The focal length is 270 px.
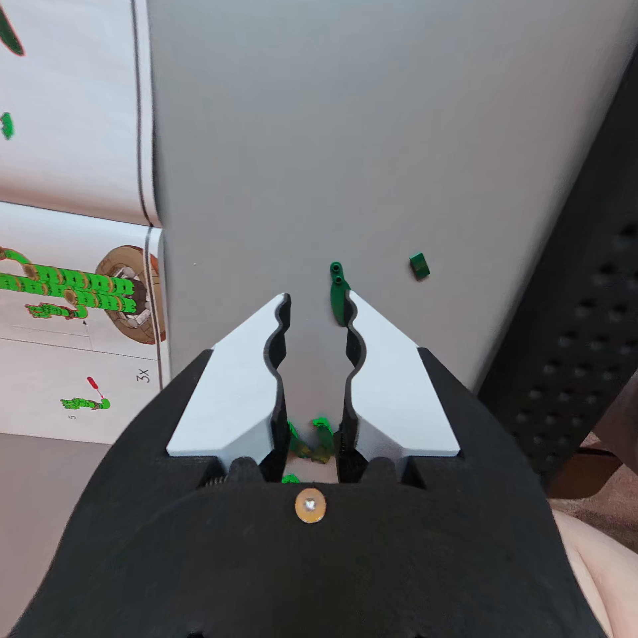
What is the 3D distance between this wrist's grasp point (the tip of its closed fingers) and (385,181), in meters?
0.078

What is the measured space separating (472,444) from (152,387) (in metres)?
0.229

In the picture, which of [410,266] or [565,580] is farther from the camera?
[410,266]

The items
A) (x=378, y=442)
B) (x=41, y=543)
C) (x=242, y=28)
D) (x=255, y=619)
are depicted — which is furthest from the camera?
(x=41, y=543)

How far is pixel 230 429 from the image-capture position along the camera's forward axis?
6.8cm

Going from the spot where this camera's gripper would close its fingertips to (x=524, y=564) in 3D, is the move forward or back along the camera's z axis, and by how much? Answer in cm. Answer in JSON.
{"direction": "back", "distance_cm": 10.7}

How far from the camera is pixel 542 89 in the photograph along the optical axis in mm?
141

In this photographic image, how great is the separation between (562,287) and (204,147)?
0.745 ft

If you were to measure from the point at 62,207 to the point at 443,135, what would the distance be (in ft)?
0.740

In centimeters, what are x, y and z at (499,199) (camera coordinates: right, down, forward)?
(11.0, -7.2, 16.2)

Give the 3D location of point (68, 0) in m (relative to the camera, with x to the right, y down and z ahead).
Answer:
(-0.117, -0.149, 0.125)

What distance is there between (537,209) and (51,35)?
0.903ft

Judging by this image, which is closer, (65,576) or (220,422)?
(65,576)

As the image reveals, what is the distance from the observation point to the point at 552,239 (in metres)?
0.165

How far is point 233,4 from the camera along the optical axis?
0.416 feet

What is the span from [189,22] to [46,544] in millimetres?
496

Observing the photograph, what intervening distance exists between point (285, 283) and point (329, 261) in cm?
3.3

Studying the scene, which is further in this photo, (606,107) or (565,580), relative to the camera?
(606,107)

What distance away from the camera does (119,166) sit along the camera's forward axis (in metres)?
0.149

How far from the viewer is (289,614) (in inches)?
1.52

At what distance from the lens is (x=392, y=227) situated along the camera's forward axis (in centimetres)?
16.8

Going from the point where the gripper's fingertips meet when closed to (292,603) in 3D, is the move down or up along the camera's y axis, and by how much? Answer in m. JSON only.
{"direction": "down", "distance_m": 0.056}

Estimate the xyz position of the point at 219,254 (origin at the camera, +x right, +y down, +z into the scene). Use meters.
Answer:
(-0.064, -0.042, 0.174)

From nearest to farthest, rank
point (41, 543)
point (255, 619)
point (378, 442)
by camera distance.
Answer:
point (255, 619) < point (378, 442) < point (41, 543)

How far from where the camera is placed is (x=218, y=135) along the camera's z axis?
148 mm

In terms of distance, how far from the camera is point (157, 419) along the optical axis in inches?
2.78

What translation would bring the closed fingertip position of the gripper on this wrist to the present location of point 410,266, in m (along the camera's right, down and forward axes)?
(0.061, -0.020, 0.025)
